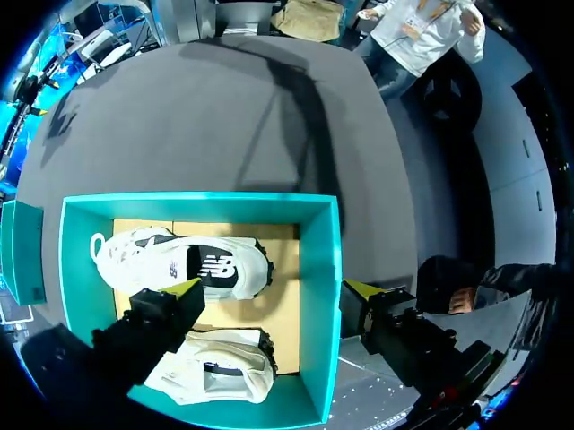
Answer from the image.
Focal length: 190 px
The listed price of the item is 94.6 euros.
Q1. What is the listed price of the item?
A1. The listed price of the item is 94.6 euros.

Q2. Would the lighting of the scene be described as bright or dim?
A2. Bright

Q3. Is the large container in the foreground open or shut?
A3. Open, without a lid on

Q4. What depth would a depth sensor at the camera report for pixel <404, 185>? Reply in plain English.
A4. Its depth is about 372 millimetres.

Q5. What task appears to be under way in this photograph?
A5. A robot or gripper appears to be handling a pair of shoes in a box.

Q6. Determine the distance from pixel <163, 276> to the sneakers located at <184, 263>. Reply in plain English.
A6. Straight line: 34 millimetres.

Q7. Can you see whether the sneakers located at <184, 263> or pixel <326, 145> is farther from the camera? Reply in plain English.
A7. Pixel <326, 145> lies farther out.

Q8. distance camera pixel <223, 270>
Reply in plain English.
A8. Estimated at 234 millimetres.

